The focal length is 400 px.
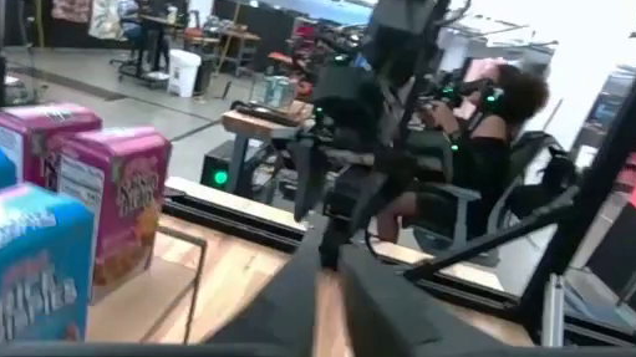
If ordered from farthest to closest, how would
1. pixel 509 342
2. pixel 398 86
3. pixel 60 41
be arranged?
pixel 60 41
pixel 509 342
pixel 398 86

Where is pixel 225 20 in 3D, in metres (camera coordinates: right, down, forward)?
(-1.168, -1.987, 5.092)

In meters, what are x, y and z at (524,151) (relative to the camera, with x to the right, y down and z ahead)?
(1.010, -0.132, 2.036)

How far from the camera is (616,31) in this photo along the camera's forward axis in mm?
4077

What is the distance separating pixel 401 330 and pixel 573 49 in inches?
203.62

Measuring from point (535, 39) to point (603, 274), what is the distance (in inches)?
102.31

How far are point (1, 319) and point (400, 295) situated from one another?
0.538 feet

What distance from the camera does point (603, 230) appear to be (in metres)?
3.27

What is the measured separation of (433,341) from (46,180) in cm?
32.2

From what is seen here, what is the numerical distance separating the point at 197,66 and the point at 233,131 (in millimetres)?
3765

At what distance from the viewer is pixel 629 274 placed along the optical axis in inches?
122.03

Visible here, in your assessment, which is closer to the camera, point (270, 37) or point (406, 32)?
point (406, 32)

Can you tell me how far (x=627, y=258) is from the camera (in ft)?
10.19

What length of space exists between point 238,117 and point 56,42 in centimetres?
437.1

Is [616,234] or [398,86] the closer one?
[398,86]

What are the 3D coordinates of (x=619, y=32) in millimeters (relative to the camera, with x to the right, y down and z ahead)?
(2885, -1394, 4063)

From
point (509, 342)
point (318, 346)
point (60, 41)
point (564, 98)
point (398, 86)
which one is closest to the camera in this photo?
point (398, 86)

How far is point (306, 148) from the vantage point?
40.5 centimetres

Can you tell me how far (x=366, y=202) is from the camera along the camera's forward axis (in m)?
0.37

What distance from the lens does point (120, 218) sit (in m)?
0.29

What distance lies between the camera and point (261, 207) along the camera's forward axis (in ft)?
2.96

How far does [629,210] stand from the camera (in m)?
3.12
